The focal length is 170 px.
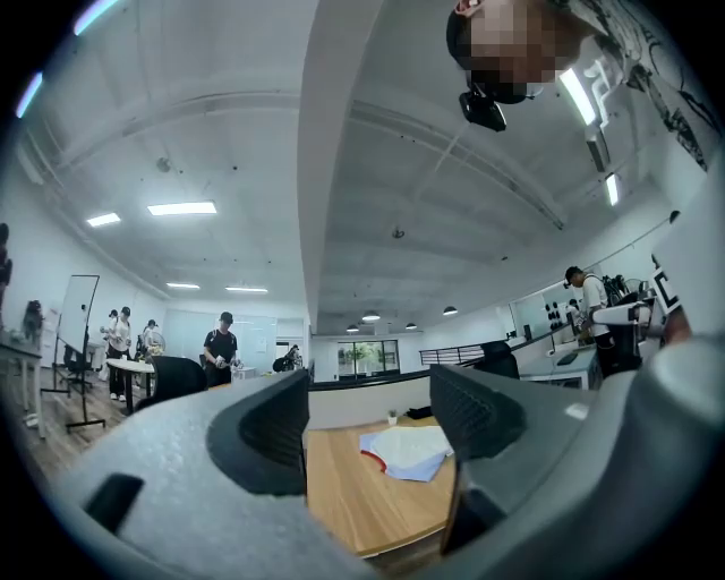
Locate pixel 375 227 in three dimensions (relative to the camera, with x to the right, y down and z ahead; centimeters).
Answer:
(14.4, -121.7, 335.7)

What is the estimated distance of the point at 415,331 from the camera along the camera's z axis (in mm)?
7767

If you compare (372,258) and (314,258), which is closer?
(314,258)

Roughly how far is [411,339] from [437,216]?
19.249 feet

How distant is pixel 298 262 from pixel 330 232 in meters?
1.611

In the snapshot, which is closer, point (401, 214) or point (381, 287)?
point (401, 214)

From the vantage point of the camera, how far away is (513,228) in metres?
3.377

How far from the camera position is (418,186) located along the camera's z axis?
8.203ft

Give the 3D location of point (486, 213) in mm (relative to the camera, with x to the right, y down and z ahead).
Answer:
(2462, -1540, 3006)

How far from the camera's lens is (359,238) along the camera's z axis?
3.631m

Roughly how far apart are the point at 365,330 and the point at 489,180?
6660 millimetres

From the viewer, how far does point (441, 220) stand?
10.635 feet

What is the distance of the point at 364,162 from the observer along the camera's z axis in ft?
6.895

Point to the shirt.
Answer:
(410,449)

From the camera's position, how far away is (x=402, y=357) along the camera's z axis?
7181 millimetres

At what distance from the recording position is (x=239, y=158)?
68.44 inches

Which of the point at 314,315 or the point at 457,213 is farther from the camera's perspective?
the point at 314,315

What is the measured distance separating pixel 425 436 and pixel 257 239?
14.179ft
